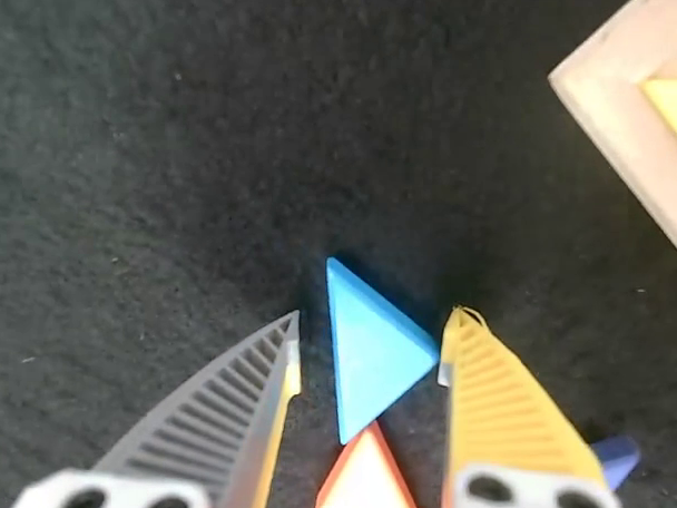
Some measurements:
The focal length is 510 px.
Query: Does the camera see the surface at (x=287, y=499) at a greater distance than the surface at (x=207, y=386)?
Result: yes
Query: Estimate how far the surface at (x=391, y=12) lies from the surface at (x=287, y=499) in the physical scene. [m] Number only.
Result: 0.123
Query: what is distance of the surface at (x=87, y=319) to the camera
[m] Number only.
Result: 0.117
